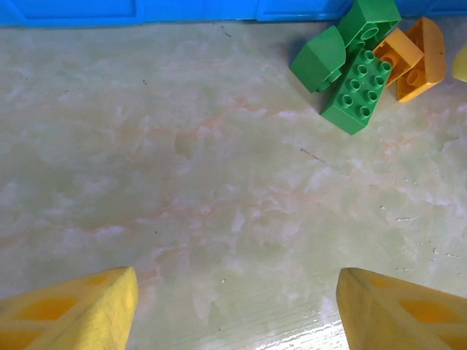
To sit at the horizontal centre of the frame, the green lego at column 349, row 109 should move left.
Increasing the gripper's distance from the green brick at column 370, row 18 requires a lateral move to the left.
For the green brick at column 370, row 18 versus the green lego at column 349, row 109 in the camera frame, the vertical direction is up.
